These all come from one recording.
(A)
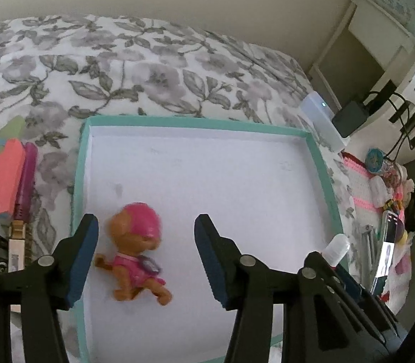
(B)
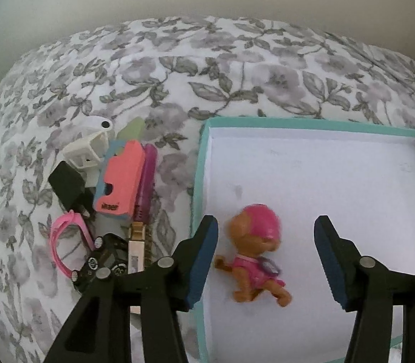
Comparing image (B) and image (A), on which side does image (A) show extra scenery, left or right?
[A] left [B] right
B
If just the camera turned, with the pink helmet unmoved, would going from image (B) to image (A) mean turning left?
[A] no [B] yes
A
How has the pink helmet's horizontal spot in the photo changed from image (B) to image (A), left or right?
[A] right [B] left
B
